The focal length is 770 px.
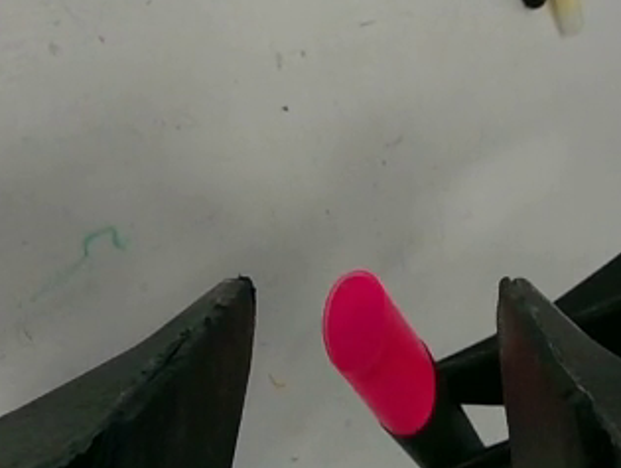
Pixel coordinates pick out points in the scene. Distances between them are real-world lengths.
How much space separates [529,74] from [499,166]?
0.249 ft

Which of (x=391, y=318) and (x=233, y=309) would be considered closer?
(x=233, y=309)

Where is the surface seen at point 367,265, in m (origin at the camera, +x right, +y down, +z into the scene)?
(0.027, 0.014, 0.357)

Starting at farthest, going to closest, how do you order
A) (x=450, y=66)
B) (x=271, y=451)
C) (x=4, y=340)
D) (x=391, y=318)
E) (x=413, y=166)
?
1. (x=450, y=66)
2. (x=413, y=166)
3. (x=271, y=451)
4. (x=4, y=340)
5. (x=391, y=318)

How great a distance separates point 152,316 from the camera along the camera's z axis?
10.93 inches

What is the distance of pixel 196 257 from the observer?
0.290 metres

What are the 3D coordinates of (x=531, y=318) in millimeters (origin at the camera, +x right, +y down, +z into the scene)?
(34, 13, 118)

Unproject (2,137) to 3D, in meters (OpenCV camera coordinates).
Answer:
(-0.090, -0.029, 0.242)

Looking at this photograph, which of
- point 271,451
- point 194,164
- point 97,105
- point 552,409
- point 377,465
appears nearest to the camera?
point 552,409

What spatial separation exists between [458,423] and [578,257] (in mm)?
353

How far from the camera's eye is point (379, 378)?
0.175m

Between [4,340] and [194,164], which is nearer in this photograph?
[4,340]

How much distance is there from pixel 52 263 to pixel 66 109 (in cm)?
4.9

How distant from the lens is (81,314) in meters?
0.259

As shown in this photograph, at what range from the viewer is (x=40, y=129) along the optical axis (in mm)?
250

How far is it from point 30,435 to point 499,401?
0.154m

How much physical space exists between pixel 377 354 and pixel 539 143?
0.345m

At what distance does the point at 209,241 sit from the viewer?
0.965ft

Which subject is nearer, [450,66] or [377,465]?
[377,465]

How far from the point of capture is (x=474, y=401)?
21.3cm

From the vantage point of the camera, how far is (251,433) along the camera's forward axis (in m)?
0.307

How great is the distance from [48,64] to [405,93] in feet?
0.604

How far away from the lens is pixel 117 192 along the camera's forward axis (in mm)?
268
